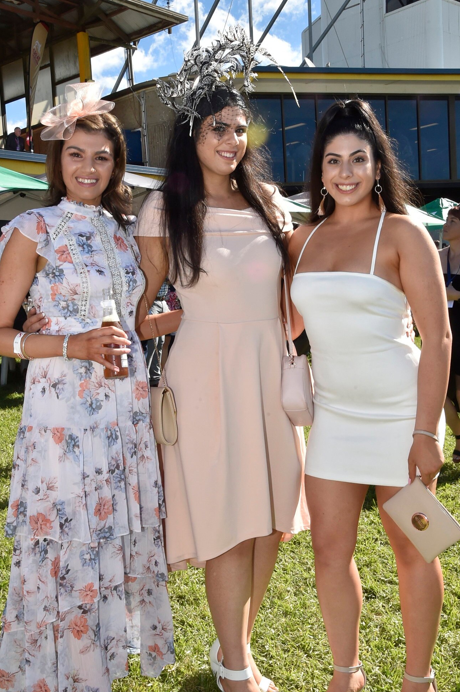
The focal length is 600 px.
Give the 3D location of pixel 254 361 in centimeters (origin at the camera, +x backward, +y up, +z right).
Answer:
(-231, -6, 10)

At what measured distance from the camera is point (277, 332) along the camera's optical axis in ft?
7.84

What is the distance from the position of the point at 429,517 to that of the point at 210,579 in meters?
0.89

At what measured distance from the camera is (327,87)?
16846mm

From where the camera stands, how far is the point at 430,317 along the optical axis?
6.74 ft

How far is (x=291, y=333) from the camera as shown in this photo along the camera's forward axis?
2.47m

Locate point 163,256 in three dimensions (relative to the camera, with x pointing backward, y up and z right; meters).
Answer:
(-2.38, 0.36, -0.26)

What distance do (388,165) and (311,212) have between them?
1.25 ft

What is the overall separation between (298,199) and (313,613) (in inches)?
235

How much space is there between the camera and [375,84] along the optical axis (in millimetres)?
17465

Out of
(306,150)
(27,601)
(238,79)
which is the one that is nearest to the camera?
(27,601)

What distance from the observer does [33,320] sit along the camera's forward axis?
210cm

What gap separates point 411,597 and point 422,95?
61.4 feet

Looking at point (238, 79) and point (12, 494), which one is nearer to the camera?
point (12, 494)

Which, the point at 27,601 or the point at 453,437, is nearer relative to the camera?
the point at 27,601

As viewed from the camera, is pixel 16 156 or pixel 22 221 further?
pixel 16 156

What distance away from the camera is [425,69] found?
17.8m

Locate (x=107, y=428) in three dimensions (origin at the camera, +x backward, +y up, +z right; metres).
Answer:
(-2.14, -0.29, -0.44)

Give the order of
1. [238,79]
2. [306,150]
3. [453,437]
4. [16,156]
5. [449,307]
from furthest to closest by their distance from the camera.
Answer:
[306,150] > [16,156] > [453,437] > [449,307] > [238,79]

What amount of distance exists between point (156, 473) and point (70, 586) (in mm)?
492

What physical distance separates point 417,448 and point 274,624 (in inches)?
57.4

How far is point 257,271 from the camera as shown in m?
2.33

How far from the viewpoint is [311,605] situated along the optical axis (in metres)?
3.17
